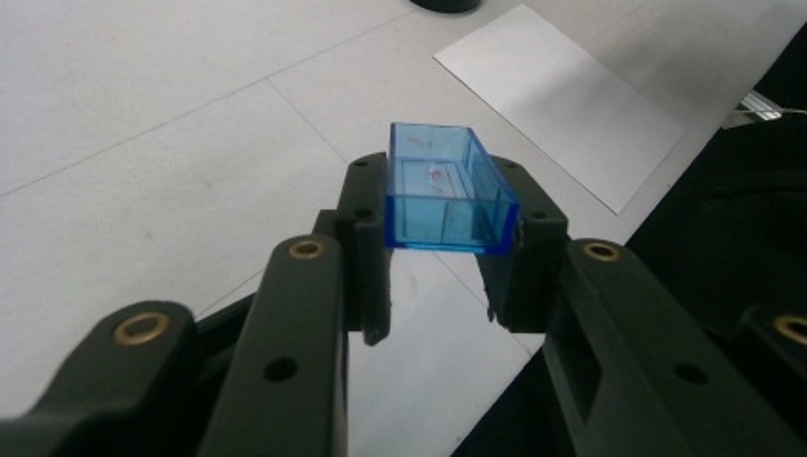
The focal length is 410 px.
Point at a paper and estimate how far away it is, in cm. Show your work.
Pixel: (573, 107)
Edge pixels: (480, 30), (650, 171)
Apparent size = √((650 - 480)² + (171 - 30)²) = 221 px
Physical size ≈ 14.6 cm
Distance from the camera = focal length · physical size / apparent size = 410 · 14.6 / 221 = 27.1 cm
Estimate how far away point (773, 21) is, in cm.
37.6
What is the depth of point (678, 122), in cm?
28.4
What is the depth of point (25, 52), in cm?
20.4
